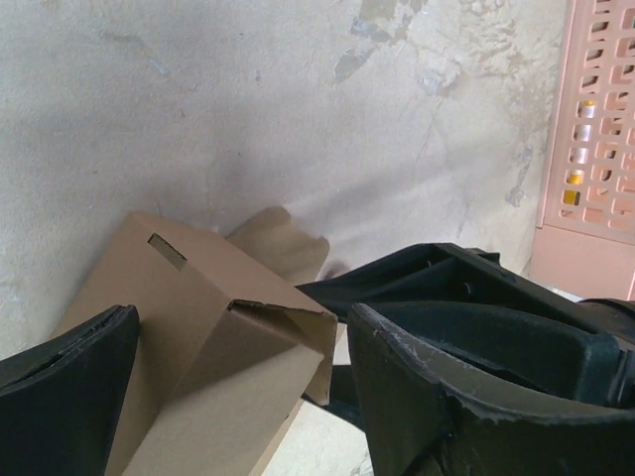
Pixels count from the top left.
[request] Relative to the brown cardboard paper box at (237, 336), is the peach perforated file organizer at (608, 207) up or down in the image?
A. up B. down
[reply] A. up
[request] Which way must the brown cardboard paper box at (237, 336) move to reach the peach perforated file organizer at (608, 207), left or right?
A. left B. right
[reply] B. right
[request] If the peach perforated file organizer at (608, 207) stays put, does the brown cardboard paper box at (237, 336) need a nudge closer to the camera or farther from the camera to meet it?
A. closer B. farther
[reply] B. farther
